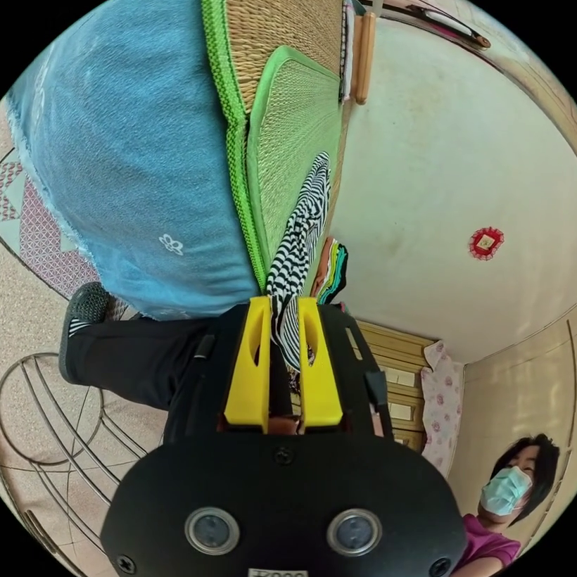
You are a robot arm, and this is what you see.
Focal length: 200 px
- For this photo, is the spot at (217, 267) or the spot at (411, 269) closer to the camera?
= spot at (217, 267)
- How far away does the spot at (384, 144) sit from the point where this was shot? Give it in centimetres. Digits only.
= 90
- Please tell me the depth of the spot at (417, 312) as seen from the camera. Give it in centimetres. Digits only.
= 192
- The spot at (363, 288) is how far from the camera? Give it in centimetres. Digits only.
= 194
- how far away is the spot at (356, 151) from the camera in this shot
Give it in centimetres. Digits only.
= 100
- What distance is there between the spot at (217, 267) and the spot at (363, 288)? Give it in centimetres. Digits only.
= 194
